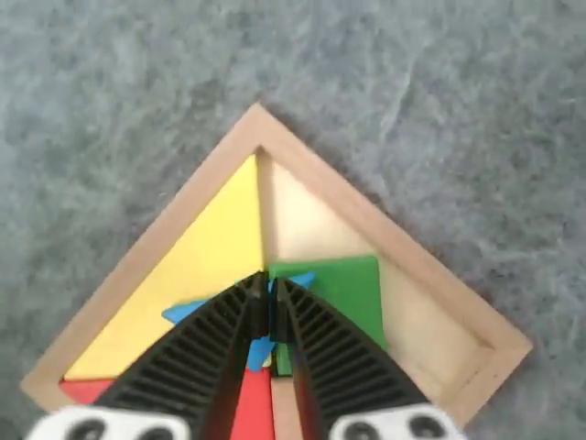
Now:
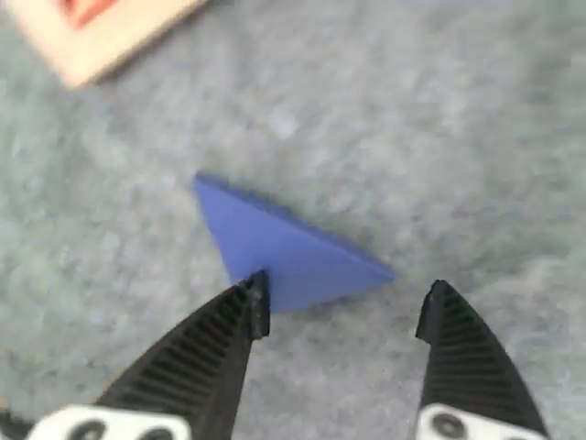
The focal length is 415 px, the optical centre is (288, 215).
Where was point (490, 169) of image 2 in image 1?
out of view
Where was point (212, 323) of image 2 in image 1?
on the gripper
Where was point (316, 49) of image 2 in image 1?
out of view
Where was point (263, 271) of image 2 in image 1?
moved
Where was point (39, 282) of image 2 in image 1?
out of view
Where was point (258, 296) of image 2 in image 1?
on the gripper
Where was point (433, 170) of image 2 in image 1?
out of view
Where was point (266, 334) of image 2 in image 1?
on the gripper
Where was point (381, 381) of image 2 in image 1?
out of view
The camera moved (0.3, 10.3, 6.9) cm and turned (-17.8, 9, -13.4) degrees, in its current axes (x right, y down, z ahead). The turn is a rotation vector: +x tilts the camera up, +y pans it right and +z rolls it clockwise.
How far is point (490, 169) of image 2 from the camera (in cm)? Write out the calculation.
In image 1: out of view, so can't triangulate
Estimated depth ≈ 12.7 cm
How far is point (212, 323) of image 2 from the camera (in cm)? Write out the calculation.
In image 1: it moves with the camera, so can't triangulate
Estimated depth ≈ 10.2 cm
